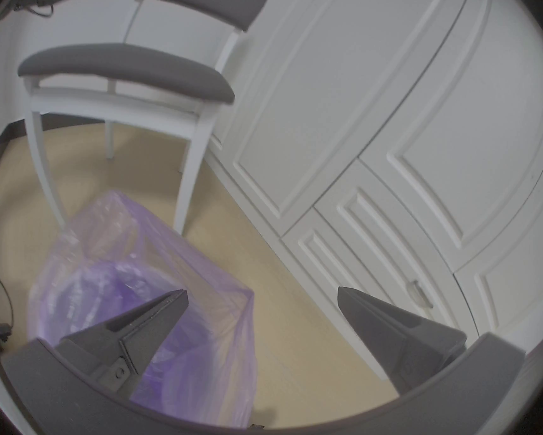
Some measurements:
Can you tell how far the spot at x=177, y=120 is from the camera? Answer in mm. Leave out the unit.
196
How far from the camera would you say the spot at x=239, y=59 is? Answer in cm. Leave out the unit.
47.6
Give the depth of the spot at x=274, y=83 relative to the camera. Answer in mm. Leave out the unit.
437
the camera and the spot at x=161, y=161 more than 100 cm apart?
No
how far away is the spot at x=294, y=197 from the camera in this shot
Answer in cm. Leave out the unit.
52.0
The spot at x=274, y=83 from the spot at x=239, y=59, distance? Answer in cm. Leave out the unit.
24.0
